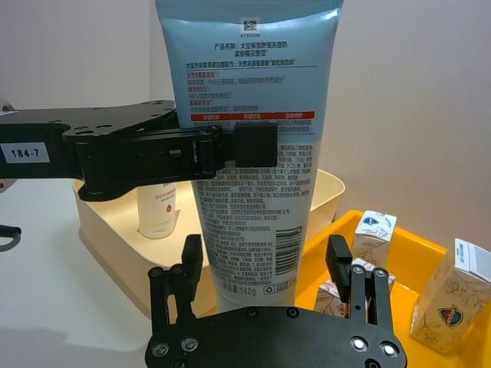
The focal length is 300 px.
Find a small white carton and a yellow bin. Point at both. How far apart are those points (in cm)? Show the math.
Small white carton: at (374, 231), depth ≈ 30.3 cm
Yellow bin: at (415, 257), depth ≈ 36.9 cm
Offset across the image ≈ 9.1 cm
Depth offset = 36.9 - 30.3 = 6.6 cm
Distance = √(offset across the image² + depth offset²) = √(9.1² + 6.6²) = 11.2 cm
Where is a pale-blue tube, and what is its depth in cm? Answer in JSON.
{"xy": [249, 60], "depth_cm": 11.1}
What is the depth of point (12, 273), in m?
0.330
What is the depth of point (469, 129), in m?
0.363
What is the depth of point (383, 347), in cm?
10.8
